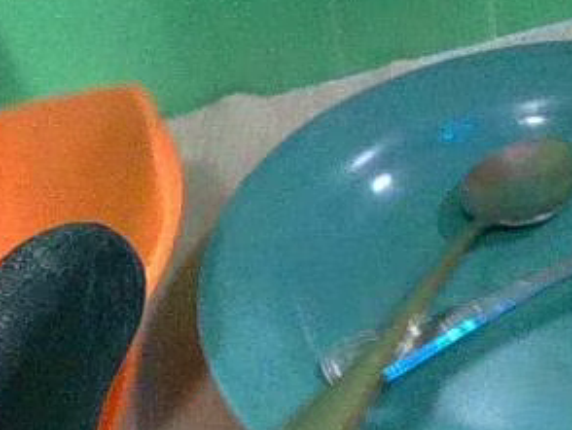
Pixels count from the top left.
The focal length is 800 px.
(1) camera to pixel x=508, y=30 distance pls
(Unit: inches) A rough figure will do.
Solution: 16
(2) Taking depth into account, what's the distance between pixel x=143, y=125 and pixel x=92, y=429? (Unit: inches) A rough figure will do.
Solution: 7
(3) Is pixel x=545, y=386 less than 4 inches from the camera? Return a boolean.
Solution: false
